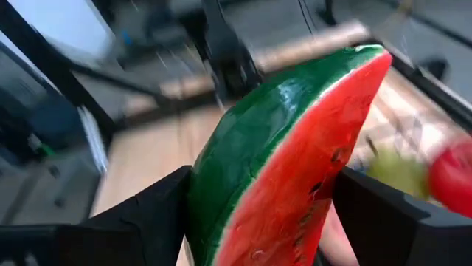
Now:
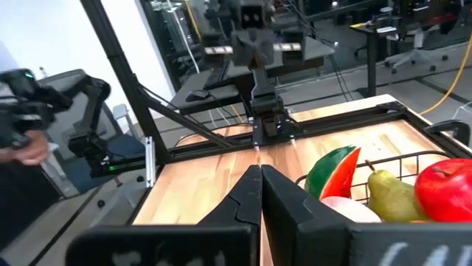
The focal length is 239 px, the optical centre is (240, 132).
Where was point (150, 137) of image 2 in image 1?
[82, 107]
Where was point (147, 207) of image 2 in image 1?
[103, 198]
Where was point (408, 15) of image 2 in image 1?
out of view
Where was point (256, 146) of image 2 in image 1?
[220, 105]
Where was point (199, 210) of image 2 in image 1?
hidden
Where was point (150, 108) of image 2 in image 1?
[72, 71]
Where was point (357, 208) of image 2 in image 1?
hidden
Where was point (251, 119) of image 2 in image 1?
[209, 67]
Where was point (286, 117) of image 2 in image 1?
[250, 64]
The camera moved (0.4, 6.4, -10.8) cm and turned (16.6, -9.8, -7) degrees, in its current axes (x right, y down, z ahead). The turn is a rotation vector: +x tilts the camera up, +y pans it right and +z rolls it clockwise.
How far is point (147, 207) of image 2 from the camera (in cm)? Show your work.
Match in image 1: (103, 198)
Lens distortion: small
Corrected for the turn = (103, 198) rotated by (-16.6, 9.8, 7) degrees = (129, 255)
Shift in y = 255 - 207 = 48 px
Pixels from centre = 255 - 132 = 123 px
Depth = (focal length × move down - pixels from centre × move ahead) / shift = (239 × 6.4 - 123 × (-10.8)) / 48 = (1529.6 - (-1328.4)) / 48 = 2858 / 48 = 59.5 cm
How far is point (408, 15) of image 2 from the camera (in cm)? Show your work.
Match in image 1: out of view, so can't triangulate
Estimated depth ≈ 189.7 cm
